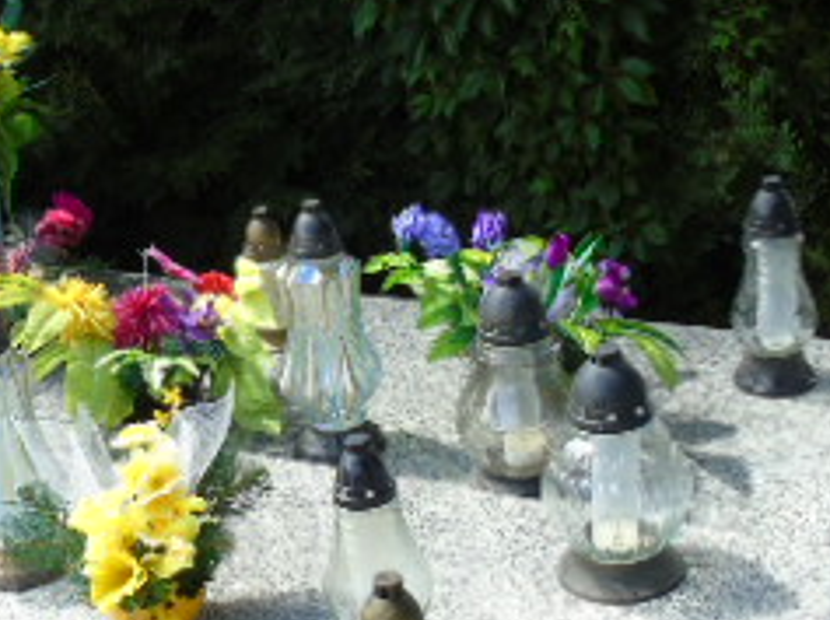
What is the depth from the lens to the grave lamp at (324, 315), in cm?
215.5
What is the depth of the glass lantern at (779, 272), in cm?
212.7
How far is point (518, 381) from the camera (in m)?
1.913
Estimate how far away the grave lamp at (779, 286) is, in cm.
212.7
